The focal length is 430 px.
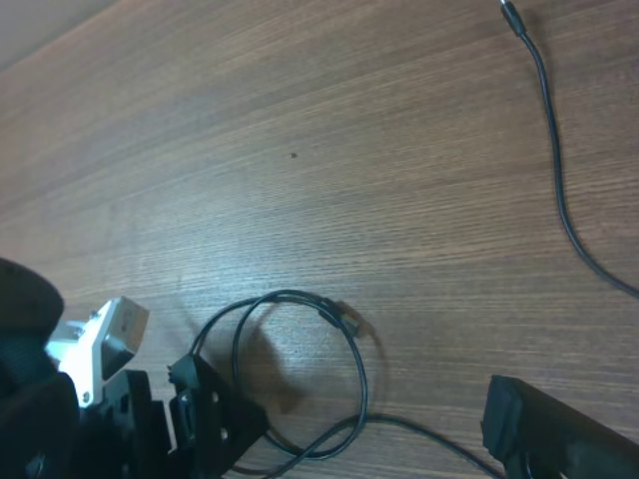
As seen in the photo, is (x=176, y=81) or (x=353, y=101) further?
(x=176, y=81)

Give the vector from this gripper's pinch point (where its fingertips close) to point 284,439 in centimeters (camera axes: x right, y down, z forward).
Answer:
(-1.7, 10.1, 19.5)

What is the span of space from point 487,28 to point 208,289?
0.917 ft

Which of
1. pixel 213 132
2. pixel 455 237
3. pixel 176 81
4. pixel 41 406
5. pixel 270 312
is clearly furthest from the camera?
pixel 176 81

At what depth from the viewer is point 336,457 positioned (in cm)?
27.2

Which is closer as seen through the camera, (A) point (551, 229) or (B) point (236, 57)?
(A) point (551, 229)

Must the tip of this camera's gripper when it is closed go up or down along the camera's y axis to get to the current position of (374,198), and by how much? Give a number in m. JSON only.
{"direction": "up", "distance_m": 0.063}

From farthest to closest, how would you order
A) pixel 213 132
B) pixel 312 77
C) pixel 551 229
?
pixel 213 132 > pixel 312 77 > pixel 551 229

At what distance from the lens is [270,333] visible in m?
0.313

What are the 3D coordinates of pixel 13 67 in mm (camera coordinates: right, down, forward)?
(-463, -262, 615)

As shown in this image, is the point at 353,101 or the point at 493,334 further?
the point at 353,101

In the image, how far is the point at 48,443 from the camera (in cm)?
7.9

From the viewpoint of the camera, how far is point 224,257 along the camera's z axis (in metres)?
0.349

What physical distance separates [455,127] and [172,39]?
329 millimetres

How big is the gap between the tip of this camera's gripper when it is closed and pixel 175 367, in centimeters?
17.1

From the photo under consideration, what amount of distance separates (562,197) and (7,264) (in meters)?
0.283

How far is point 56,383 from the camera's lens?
8.2 centimetres

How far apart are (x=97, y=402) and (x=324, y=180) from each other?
208 mm

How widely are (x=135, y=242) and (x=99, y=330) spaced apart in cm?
16.2

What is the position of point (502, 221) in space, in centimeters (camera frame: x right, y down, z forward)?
(10.8, -1.1, 26.5)

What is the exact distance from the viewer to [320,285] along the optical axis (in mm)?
306

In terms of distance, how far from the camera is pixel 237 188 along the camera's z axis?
1.186ft

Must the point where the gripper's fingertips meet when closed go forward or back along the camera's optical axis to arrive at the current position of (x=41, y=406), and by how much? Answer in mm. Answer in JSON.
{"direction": "back", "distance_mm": 18}

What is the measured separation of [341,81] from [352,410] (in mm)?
241

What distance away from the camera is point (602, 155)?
251 millimetres

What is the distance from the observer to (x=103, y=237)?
0.425 m

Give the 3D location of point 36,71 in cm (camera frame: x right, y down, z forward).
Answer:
(-40.2, -24.0, 57.9)
